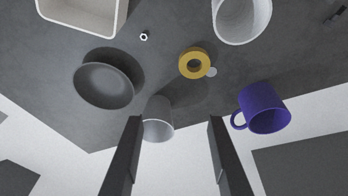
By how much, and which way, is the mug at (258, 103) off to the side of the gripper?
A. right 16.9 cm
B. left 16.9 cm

A.

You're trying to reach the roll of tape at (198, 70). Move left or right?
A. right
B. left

A.

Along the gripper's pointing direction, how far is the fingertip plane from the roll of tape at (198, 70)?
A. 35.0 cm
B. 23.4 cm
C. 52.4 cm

B.

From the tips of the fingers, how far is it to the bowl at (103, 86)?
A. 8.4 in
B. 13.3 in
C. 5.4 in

B.

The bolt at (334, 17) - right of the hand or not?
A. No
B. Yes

B.

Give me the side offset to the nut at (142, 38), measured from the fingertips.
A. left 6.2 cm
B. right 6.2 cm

A.

